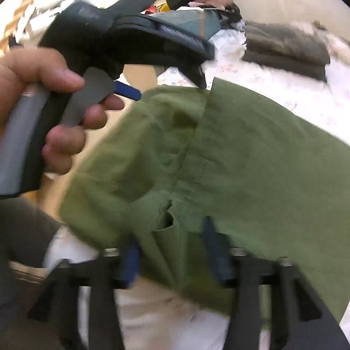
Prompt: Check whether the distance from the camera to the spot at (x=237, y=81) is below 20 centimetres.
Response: No

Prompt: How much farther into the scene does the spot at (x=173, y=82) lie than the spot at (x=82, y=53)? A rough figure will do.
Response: 32 centimetres

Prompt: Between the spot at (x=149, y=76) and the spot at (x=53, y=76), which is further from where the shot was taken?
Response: The spot at (x=149, y=76)

